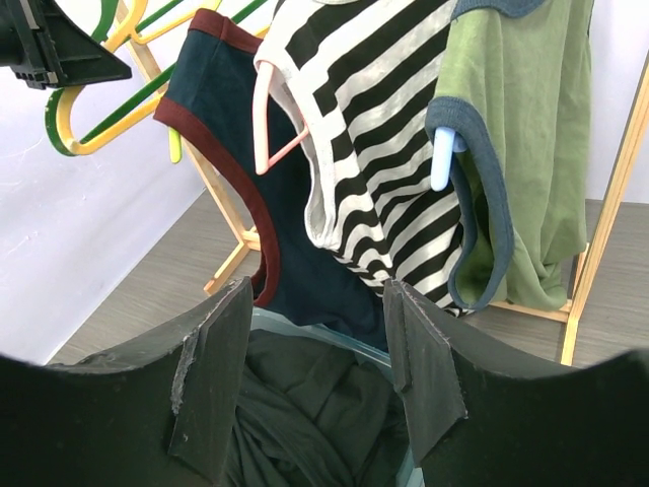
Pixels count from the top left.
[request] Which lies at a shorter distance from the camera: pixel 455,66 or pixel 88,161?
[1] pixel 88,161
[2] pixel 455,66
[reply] [2] pixel 455,66
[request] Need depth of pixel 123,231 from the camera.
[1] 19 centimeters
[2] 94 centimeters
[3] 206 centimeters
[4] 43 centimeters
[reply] [2] 94 centimeters
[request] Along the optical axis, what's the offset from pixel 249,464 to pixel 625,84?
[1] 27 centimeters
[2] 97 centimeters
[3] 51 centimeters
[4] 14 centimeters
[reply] [4] 14 centimeters
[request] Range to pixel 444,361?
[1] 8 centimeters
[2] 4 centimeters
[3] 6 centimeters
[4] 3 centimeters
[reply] [1] 8 centimeters
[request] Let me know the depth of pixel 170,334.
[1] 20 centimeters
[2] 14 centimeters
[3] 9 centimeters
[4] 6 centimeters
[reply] [3] 9 centimeters
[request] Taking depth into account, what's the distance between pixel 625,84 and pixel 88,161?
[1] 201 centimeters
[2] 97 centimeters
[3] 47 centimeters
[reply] [2] 97 centimeters
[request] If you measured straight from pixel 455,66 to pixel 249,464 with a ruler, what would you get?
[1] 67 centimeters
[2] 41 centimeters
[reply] [2] 41 centimeters
